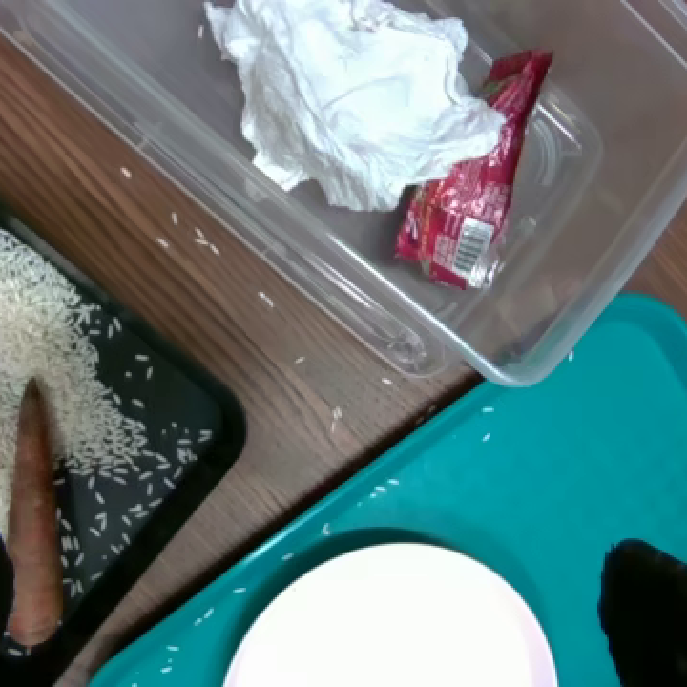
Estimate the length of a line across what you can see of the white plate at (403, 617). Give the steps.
Actual span ≈ 15.3 cm
Opposite edges: (260, 615), (533, 615)
Span in pixels = 533 - 260 = 273 px
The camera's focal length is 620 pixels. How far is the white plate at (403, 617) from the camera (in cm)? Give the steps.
Depth = focal length · actual span / span in pixels = 620 · 15.3 / 273 = 34.7 cm
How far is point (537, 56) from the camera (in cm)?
32.3
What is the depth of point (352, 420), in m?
0.345
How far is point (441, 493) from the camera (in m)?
0.352
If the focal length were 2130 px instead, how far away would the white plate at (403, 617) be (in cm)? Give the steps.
Depth = focal length · actual span / span in pixels = 2130 · 15.3 / 273 = 119.4 cm
